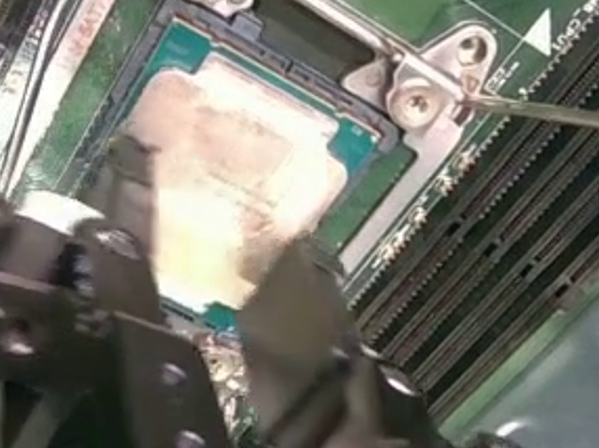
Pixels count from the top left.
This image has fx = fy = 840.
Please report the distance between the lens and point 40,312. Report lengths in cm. 9.6 centimeters
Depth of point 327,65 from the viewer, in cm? 15.7 centimeters
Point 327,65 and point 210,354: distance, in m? 0.065 meters
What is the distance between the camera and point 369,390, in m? 0.122 meters
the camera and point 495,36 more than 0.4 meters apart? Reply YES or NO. NO
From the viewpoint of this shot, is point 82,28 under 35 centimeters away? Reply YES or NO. YES
